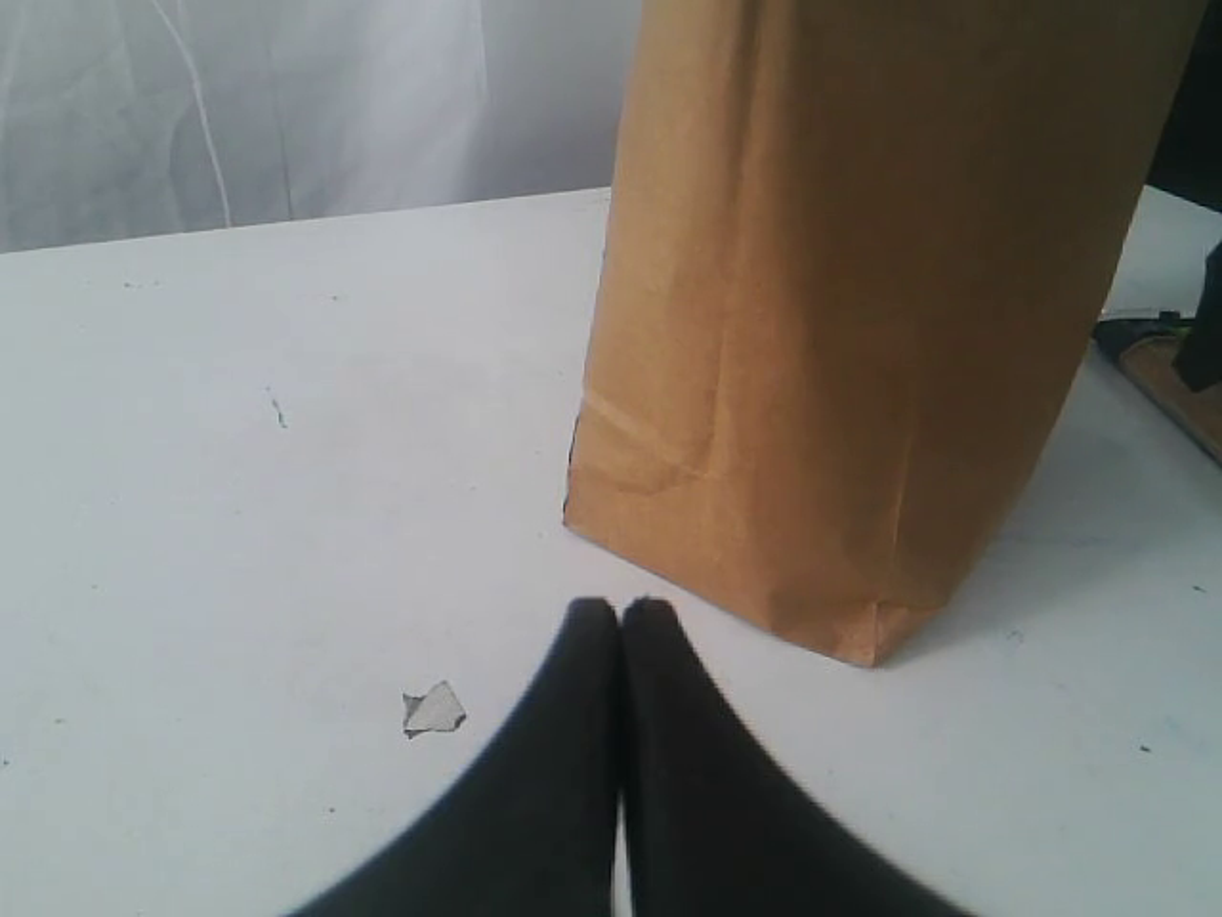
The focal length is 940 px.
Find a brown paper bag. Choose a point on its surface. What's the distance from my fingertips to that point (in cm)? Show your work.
Where the fingertips would meet: at (620, 666), depth: about 12.0 cm
Brown paper bag: at (860, 327), depth: about 27.3 cm
Ahead = object depth - fingertip depth = 27.3 - 12.0 = 15.3 cm
Right of the fingertips: about 7.2 cm
Down from the fingertips: about -5.7 cm
Total distance = sqrt(ahead^2 + right^2 + down^2) = sqrt(15.3^2 + 7.2^2 + (-5.7)^2) = 17.8 cm
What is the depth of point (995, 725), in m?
0.322
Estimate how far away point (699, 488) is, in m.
0.331
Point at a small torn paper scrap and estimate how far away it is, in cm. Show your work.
Location: (432, 711)
Opposite edges: (403, 720), (459, 702)
Size in the image = sqrt((459 - 403)^2 + (720 - 702)^2) = 59 px
Physical size: about 1.9 cm
Distance = focal length * physical size / size in the image = 940 * 1.9 / 59 = 30.3 cm
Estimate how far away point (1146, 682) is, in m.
0.344
